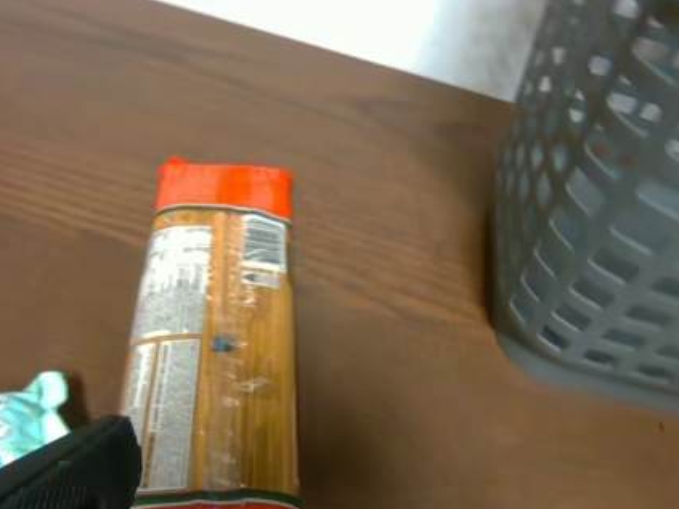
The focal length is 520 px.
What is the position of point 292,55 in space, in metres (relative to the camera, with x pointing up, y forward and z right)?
(0.215, 0.573, -0.049)

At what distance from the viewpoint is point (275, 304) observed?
301mm

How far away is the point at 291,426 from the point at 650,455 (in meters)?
0.227

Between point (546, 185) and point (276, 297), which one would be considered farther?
point (276, 297)

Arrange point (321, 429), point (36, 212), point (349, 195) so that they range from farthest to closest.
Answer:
point (349, 195), point (36, 212), point (321, 429)

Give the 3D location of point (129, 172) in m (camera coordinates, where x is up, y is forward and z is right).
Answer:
(0.060, 0.399, -0.154)

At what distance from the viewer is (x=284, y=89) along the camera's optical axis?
0.520 m

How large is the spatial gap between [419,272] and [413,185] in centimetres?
10.2

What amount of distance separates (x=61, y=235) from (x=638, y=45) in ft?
1.100

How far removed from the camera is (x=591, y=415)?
32.0 cm

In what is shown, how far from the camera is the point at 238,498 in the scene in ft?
0.712

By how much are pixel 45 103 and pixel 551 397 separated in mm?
440

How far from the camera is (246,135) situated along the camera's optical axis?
45.6 cm

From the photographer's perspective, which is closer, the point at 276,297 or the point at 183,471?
the point at 183,471

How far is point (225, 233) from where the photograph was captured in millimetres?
327

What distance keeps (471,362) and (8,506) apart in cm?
29.6

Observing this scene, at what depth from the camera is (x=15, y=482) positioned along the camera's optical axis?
72mm

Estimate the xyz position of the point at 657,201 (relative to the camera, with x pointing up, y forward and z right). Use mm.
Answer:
(22, 204, 131)

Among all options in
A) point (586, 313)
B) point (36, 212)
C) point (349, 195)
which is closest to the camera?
point (586, 313)

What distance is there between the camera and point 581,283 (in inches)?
10.01

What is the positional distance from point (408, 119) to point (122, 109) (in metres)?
0.261

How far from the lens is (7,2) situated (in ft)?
1.746

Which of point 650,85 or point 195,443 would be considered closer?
point 650,85
